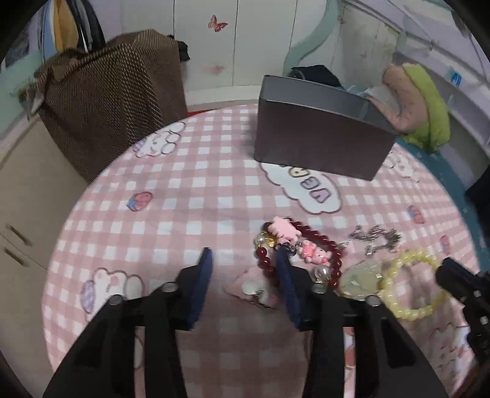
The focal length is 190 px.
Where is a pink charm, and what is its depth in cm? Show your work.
Pixel: (281, 228)
Opposite edges: (271, 222), (298, 236)
Apparent size = √((298 - 271)² + (236 - 222)²) = 30 px
True size ≈ 2.2 cm
Distance from the camera = focal length × true size / apparent size = 190 × 2.2 / 30 = 13.9 cm
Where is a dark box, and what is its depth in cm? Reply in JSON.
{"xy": [310, 125], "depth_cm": 14.9}
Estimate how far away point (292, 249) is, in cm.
13.1
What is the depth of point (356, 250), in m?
0.135
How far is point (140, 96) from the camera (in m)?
0.453
